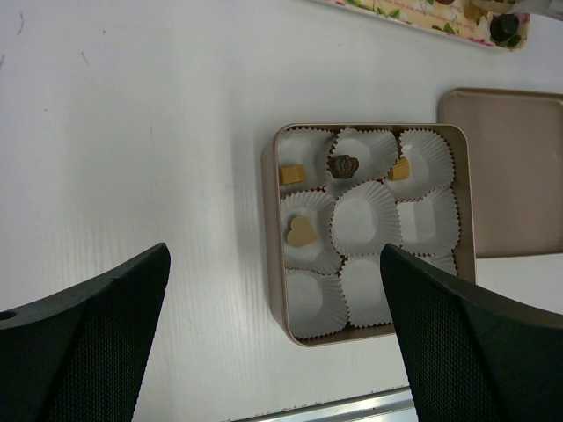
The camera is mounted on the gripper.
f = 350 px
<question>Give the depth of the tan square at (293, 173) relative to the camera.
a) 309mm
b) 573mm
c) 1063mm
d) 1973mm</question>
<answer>a)</answer>
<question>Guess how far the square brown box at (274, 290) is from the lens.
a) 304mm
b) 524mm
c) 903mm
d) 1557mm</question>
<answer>a)</answer>
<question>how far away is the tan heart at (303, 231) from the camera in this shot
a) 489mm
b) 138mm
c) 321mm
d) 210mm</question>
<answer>c)</answer>
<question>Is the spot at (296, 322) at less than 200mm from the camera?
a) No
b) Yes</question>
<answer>a)</answer>
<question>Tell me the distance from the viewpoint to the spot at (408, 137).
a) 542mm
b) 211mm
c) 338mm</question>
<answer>c)</answer>
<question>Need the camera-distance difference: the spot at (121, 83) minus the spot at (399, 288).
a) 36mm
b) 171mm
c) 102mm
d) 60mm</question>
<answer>b)</answer>
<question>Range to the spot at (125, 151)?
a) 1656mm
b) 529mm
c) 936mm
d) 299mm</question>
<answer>d)</answer>
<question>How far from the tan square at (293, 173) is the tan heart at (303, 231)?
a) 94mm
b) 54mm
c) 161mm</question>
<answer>b)</answer>
